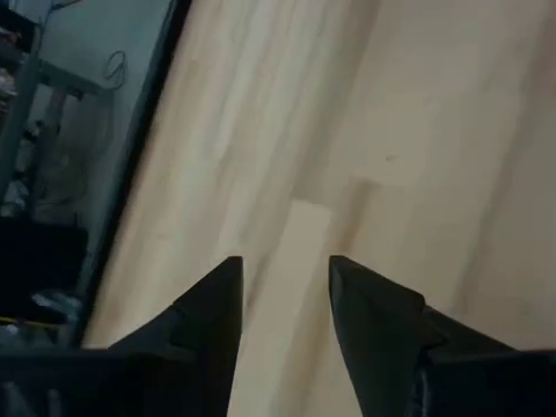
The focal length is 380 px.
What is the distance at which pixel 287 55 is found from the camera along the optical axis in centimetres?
33.9

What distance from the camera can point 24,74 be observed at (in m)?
2.209

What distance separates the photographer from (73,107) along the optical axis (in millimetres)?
3037

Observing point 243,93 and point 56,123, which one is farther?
point 56,123

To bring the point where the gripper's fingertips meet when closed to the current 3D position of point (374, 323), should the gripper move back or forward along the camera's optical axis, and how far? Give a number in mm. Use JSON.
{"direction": "back", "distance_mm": 33}

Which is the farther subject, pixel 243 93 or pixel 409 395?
pixel 243 93

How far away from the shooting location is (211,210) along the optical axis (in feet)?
1.181

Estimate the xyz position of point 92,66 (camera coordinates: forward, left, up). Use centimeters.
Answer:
(296.5, 151.2, 115.4)

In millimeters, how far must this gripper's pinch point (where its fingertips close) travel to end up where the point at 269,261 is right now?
195

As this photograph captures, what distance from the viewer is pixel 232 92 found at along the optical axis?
378mm

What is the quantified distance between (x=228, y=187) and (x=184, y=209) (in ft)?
0.214

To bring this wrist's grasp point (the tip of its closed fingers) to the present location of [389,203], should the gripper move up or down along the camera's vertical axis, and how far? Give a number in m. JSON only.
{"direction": "up", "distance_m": 0.023}

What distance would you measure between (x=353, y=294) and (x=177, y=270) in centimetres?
31.3

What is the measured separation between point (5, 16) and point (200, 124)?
443.1cm

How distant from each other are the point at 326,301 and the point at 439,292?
76mm

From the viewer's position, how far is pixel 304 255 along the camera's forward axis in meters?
0.283

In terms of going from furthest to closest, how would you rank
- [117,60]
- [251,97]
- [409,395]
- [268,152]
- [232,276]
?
1. [117,60]
2. [251,97]
3. [268,152]
4. [232,276]
5. [409,395]

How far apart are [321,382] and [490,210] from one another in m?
0.152

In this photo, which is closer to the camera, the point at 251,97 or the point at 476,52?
the point at 476,52

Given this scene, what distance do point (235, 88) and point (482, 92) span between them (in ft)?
0.741

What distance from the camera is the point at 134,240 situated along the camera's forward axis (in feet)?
1.425

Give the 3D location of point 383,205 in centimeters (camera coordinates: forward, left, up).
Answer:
(25.1, -6.9, 0.2)

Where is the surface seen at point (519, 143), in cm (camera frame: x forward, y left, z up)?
(21.0, -13.1, 3.6)

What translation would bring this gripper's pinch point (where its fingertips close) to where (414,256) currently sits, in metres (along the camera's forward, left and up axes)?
(0.123, -0.078, -0.009)

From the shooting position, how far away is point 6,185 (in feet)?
7.175

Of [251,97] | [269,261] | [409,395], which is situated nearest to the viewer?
[409,395]

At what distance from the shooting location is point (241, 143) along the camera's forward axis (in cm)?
35.3
